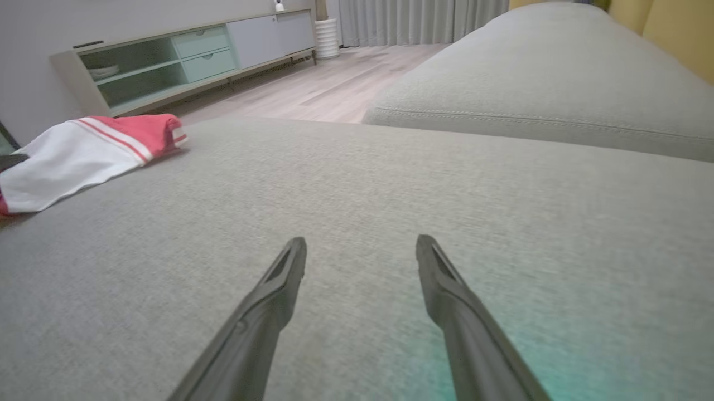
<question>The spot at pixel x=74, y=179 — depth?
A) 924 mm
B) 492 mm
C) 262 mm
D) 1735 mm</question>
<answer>C)</answer>
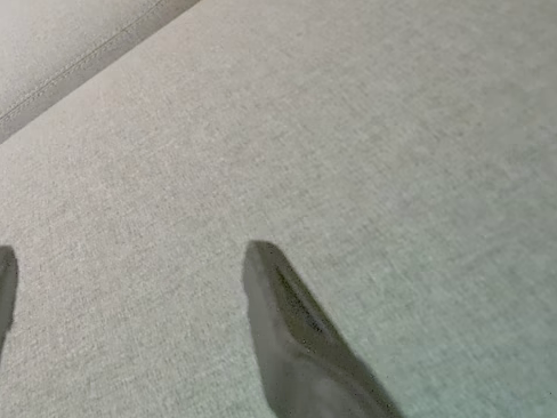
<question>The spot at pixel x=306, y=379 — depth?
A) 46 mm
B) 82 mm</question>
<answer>B)</answer>
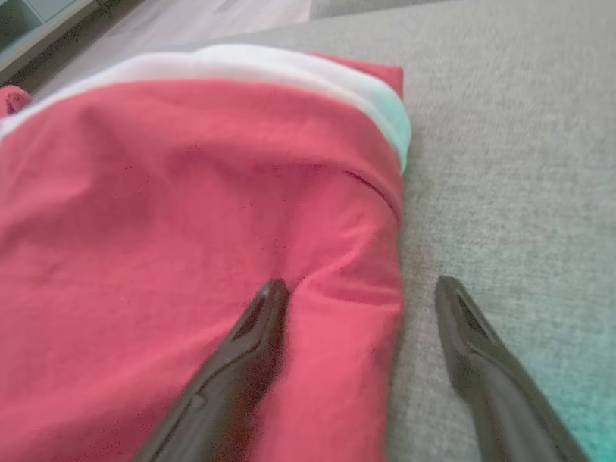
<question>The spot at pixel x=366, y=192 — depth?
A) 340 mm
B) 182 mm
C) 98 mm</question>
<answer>C)</answer>
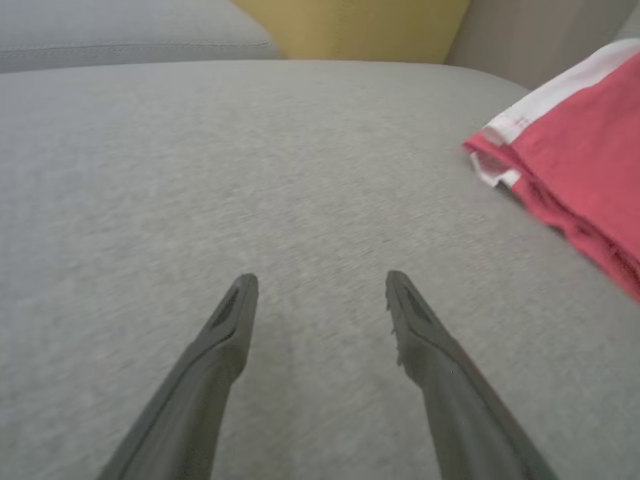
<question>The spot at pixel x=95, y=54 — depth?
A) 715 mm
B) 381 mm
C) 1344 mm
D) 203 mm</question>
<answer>B)</answer>
